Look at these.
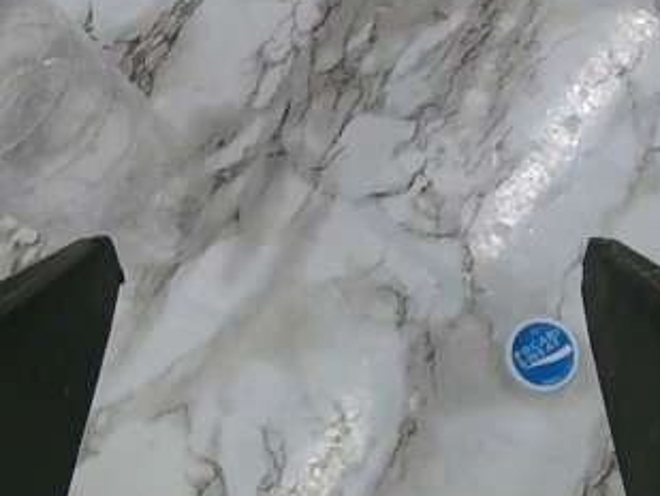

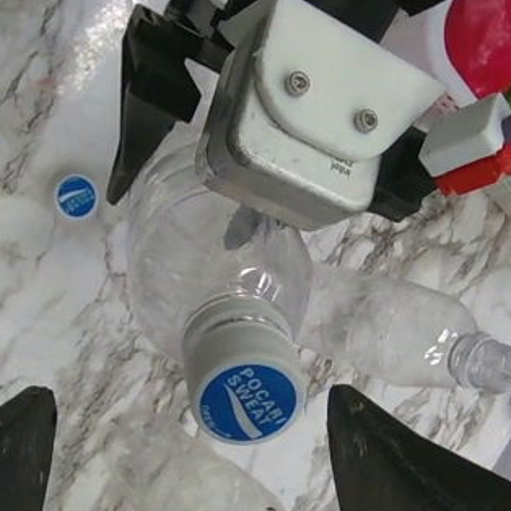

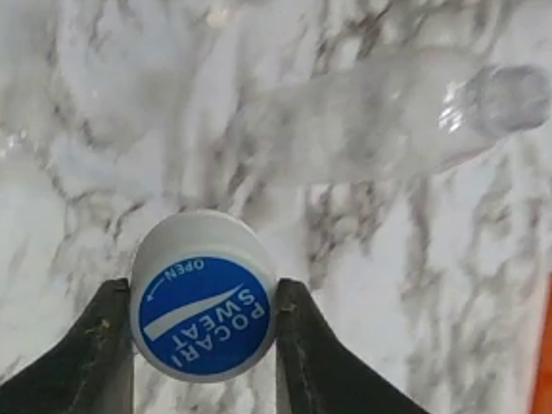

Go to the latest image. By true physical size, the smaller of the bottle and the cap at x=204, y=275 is the cap.
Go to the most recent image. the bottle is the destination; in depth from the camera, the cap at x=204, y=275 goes farther
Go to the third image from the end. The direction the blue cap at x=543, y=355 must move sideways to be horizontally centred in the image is left.
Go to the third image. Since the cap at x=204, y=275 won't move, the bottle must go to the left in the image to meet it.
